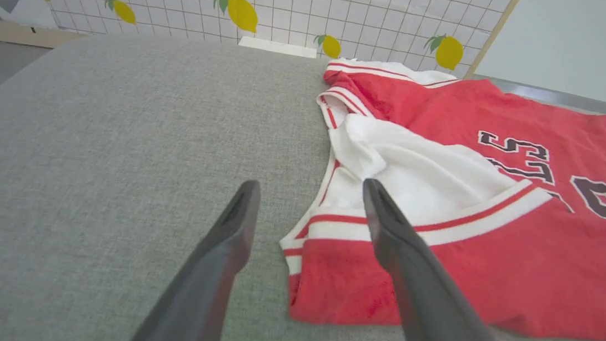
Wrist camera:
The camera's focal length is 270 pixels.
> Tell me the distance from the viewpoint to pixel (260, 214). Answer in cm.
16.1 centimeters
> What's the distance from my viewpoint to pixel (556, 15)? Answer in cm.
81.2 centimeters
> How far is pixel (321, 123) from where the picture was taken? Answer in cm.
22.3 centimeters
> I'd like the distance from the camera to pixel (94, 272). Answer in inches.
5.1 inches
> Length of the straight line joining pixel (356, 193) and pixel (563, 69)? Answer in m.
1.250 meters
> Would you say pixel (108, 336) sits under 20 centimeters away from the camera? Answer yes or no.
Yes
